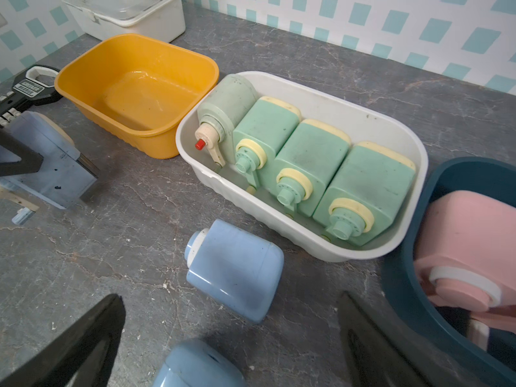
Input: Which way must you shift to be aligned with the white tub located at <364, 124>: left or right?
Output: right
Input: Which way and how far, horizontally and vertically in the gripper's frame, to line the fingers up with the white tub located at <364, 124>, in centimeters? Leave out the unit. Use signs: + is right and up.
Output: (15.8, 3.7)
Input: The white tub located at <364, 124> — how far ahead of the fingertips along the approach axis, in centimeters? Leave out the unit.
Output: 19.5
